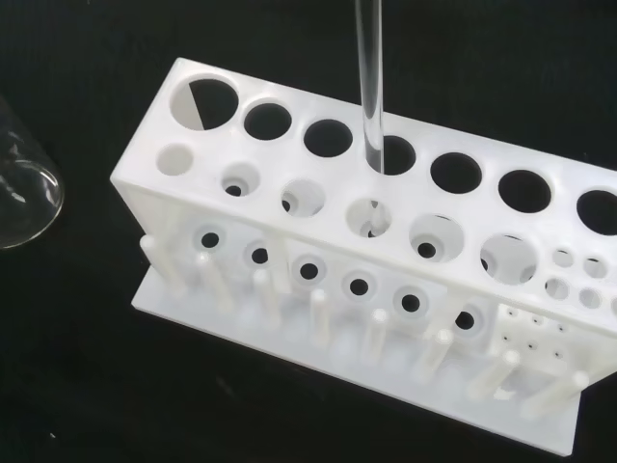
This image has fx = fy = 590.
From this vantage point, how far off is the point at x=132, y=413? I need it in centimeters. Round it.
Around 29 cm.

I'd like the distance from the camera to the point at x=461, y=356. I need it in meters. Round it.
Depth: 0.29 m.

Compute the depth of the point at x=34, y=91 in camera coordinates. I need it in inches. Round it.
Its depth is about 15 in.

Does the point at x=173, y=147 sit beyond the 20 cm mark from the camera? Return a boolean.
true

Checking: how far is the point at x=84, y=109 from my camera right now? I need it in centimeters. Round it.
Maybe 37 cm.

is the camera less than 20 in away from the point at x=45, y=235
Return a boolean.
true

